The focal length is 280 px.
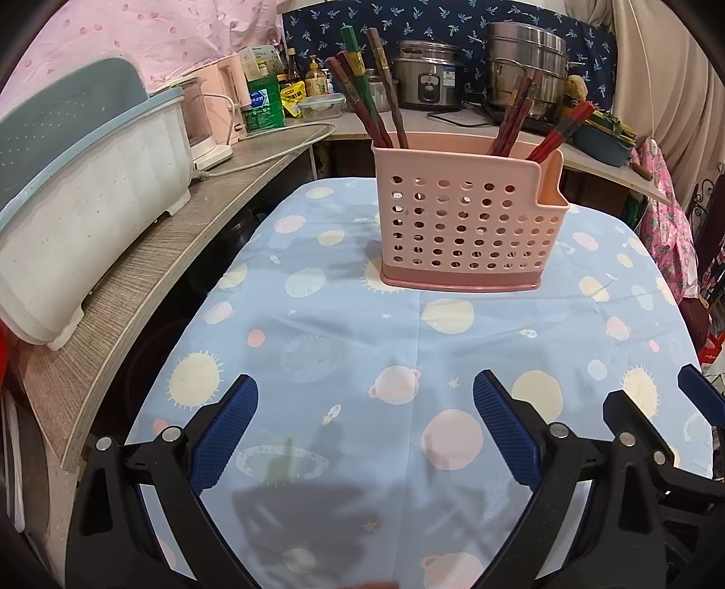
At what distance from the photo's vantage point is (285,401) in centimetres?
21.5

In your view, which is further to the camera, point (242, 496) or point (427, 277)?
point (427, 277)

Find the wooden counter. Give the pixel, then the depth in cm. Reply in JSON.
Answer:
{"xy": [158, 271], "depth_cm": 25.3}

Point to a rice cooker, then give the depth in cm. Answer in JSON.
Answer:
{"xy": [426, 81], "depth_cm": 68.5}

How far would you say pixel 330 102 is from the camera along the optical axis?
27.40 inches

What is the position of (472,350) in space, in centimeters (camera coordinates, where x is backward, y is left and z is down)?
(-23.0, -9.6, 5.0)

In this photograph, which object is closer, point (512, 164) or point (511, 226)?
point (512, 164)

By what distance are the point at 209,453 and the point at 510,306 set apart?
27.7 cm

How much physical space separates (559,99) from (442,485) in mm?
1019

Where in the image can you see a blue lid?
[83, 94]

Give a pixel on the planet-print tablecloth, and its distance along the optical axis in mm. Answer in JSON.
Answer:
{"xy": [362, 344], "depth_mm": 248}

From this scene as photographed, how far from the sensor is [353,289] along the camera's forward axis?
0.967 feet

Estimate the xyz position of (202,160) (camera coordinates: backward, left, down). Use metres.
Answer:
(-0.445, 0.322, -0.267)

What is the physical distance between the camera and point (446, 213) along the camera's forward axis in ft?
0.741

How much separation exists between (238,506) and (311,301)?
0.211 meters

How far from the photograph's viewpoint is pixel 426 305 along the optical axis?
27.0 cm

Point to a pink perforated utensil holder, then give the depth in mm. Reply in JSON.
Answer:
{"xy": [466, 226], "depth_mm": 228}

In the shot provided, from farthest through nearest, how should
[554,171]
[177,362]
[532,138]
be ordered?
[532,138]
[177,362]
[554,171]

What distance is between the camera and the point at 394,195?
0.738 ft

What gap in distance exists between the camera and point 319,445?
7.44 inches

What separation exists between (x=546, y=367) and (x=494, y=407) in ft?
0.547

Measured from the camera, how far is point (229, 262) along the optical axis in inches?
21.67
